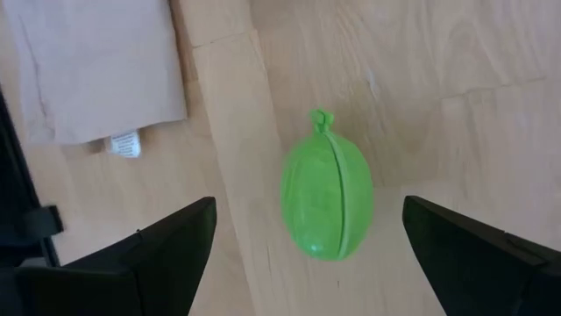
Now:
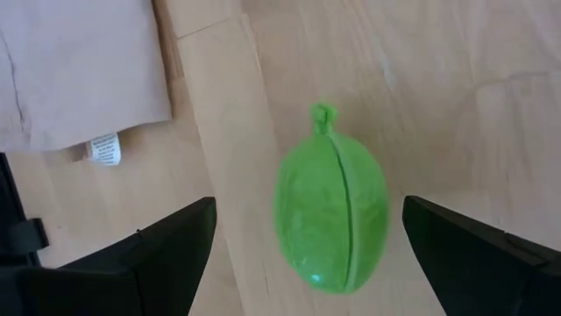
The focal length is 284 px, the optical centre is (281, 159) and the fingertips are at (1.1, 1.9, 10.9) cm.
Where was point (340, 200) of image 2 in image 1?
[335, 189]
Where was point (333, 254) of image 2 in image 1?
[329, 230]
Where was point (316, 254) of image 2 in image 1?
[315, 231]
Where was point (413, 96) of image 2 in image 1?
[393, 104]
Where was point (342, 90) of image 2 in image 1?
[335, 97]
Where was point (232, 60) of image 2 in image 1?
[242, 69]
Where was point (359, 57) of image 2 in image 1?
[350, 70]
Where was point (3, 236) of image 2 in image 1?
[17, 223]
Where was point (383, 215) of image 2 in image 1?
[369, 198]
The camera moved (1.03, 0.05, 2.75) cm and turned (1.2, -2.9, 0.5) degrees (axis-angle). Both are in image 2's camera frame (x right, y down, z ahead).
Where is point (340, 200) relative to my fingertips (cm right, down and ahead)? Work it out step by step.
Match in image 1: (335, 189)
Lens distortion: small
Corrected for the turn = (335, 189) rotated by (-1.2, 2.9, -0.5) degrees = (350, 195)
Disparity in x = 350 − 340 = 10 px
Pixels from centre = 350 − 281 = 69 px
Depth = (focal length × move right − pixels from centre × move ahead) ÷ disparity = (284 × 1.03 − 69 × 2.75) ÷ 10 = (292.52 − 189.75) ÷ 10 = 102.77 ÷ 10 = 10.3 cm
Right of the camera = (x − centre x) × depth ÷ focal length = (340 − 281) × 10.3 ÷ 284 = 2.1 cm
Down from the camera = (y − centre y) × depth ÷ focal length = (200 − 159) × 10.3 ÷ 284 = 1.5 cm
Offset = (right, down, depth) − fingertips = (2.1, 1.5, 10.3) − (1.1, 1.9, 10.9) = (1.0, -0.4, -0.6) cm
Between the fingers? yes
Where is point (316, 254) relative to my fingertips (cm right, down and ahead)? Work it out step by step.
Match in image 1: (315, 231)
Lens distortion: small, but there's too little parallax to triangulate reliably
Depth ≈ 10.1 cm
Right of the camera = (x − centre x) × depth ÷ focal length = (316 − 281) × 10.1 ÷ 284 = 1.2 cm
Down from the camera = (y − centre y) × depth ÷ focal length = (254 − 159) × 10.1 ÷ 284 = 3.4 cm
Offset = (right, down, depth) − fingertips = (1.2, 3.4, 10.1) − (1.1, 1.9, 10.9) = (0.1, 1.5, -0.8) cm
Between the fingers? maybe
